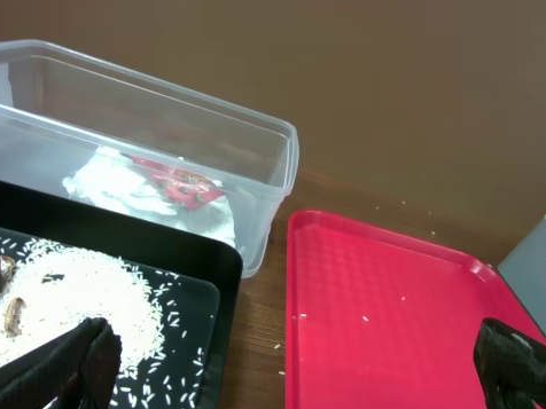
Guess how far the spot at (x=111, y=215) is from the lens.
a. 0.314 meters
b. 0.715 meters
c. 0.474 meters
a
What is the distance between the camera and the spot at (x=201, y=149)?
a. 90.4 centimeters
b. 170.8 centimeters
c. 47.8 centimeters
c
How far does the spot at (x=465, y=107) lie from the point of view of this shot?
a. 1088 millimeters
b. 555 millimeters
b
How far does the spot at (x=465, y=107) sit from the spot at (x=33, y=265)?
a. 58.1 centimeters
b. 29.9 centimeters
a
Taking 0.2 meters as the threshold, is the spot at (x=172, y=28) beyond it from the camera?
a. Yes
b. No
a
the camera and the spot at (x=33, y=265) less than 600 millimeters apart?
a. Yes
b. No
a
